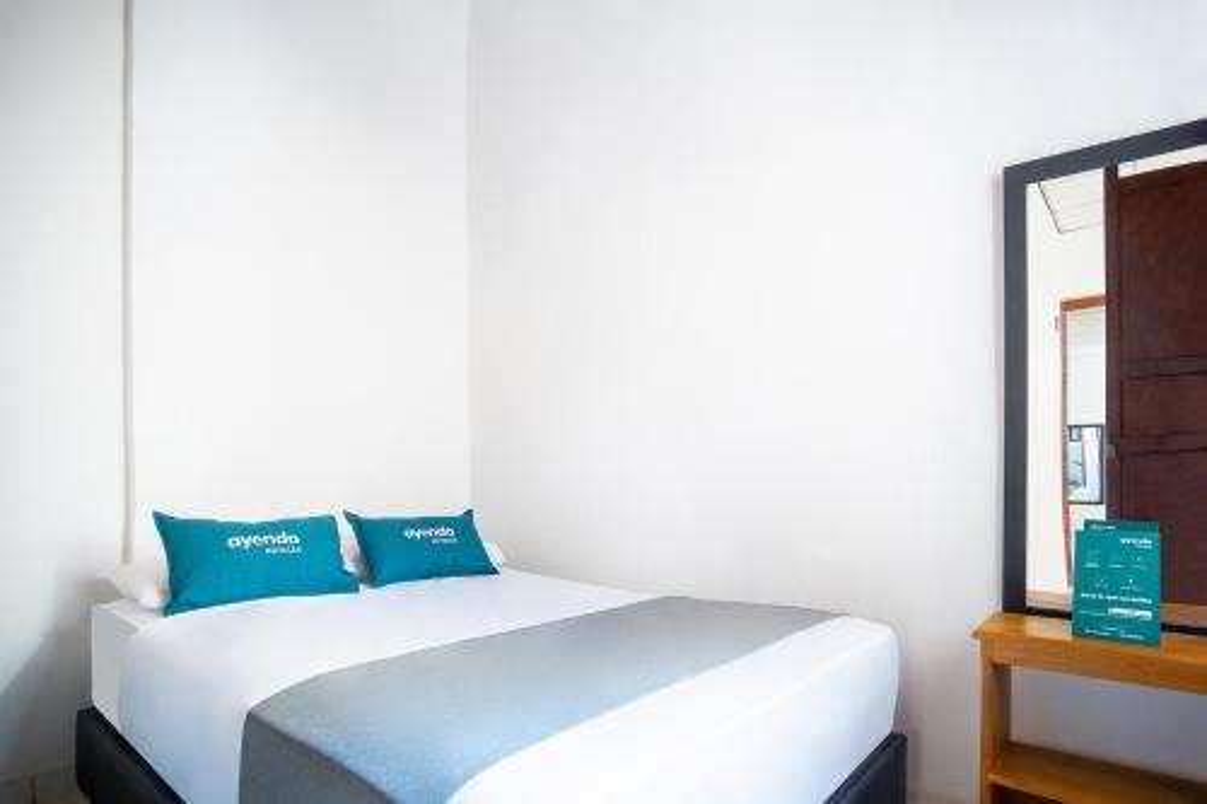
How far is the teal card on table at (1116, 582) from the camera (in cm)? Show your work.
Opposite edges: (1118, 520), (1119, 642)
Real span: about 29.6 cm
Apparent span = sqrt((1119 - 1118)^2 + (642 - 520)^2) = 122 px
Focal length: about 720 px
Depth = focal length * real span / apparent span = 720 * 29.6 / 122 = 174.7 cm
